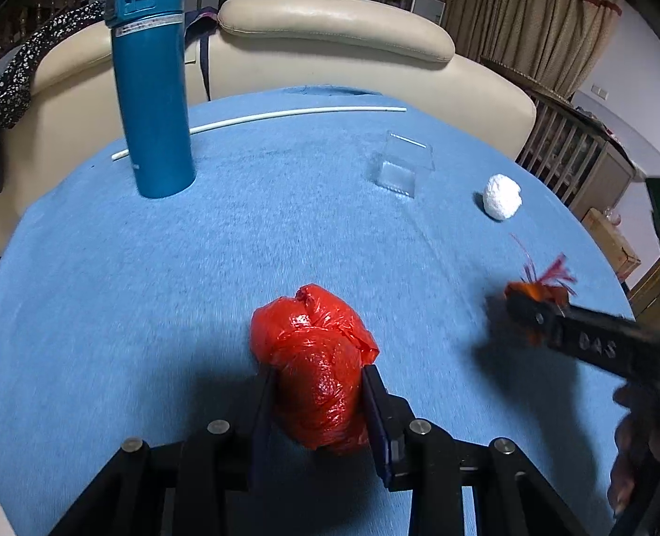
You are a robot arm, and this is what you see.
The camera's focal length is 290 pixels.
Q: Which is the far one, pixel (352, 73) or pixel (209, 286)?
A: pixel (352, 73)
Q: Which is the far one, pixel (373, 257) or pixel (284, 469)?
A: pixel (373, 257)
Q: Which is the far one, pixel (532, 278) or pixel (368, 362)?
A: pixel (532, 278)
